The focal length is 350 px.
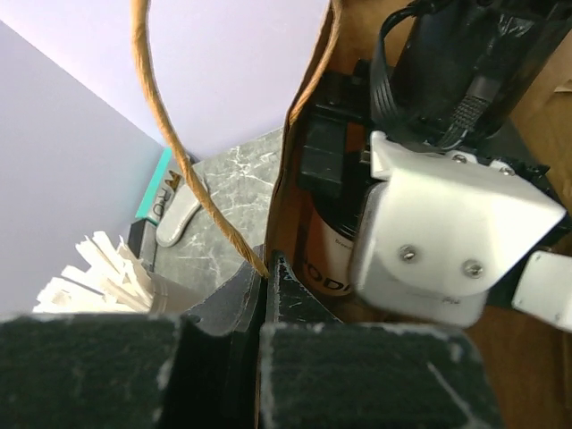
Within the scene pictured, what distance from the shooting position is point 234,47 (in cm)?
60.7

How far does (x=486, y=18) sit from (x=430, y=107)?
0.036 m

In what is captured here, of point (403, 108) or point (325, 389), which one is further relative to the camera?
point (403, 108)

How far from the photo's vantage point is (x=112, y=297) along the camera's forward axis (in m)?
0.378

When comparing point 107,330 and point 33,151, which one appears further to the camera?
point 33,151

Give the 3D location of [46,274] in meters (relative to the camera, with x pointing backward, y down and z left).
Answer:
(-0.597, 0.100, 0.410)

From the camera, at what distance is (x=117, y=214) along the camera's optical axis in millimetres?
726

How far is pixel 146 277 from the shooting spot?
1.379ft

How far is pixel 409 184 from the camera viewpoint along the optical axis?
104 mm

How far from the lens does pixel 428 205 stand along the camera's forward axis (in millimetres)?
103

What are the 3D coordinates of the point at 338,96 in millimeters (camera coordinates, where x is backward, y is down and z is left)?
(-193, -67, -30)

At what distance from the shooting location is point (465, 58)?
13.1 centimetres

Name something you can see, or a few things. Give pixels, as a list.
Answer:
- cup (323,259)

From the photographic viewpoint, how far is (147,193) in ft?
2.553

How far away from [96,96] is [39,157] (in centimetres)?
18.2

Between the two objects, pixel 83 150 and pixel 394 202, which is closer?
pixel 394 202

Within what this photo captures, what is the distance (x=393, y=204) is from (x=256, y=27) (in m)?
0.564

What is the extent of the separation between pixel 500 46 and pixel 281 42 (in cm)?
52.9
